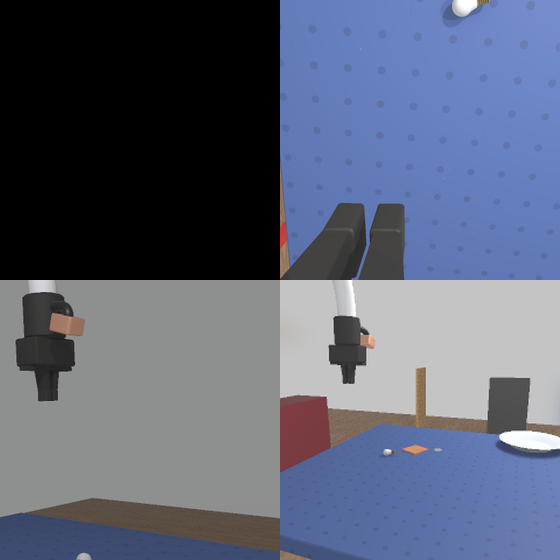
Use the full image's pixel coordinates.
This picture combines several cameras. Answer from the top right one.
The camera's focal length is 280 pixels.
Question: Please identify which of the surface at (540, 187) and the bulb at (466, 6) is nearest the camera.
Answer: bulb at (466, 6)

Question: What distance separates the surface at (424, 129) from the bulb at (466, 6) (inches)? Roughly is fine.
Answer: 5

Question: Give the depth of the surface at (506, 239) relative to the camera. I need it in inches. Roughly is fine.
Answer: 14

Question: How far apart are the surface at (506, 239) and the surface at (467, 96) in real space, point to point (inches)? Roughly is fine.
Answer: 7

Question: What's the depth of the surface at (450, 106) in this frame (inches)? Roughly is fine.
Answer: 12

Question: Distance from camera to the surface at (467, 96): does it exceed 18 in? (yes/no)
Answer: No

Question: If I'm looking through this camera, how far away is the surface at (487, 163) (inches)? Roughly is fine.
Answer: 12

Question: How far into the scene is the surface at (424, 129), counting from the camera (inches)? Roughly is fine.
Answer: 12

